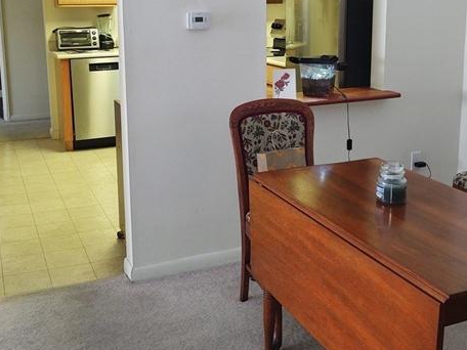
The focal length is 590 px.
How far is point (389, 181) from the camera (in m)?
2.02
